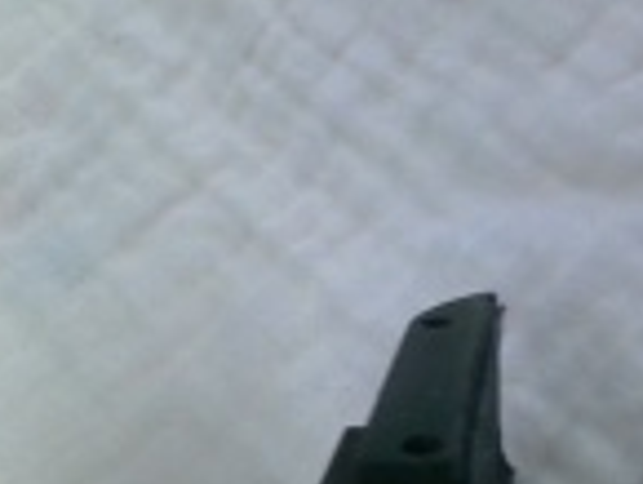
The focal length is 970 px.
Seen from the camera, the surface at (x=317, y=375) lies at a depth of 0.113 m.
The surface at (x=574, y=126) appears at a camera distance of 0.123 m.
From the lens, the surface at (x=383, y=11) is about 0.153 m away.
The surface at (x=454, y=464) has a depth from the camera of 0.068 m.
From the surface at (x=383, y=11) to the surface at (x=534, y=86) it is 0.032 m.
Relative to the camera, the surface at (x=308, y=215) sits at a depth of 0.133 m.
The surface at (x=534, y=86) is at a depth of 0.131 m.
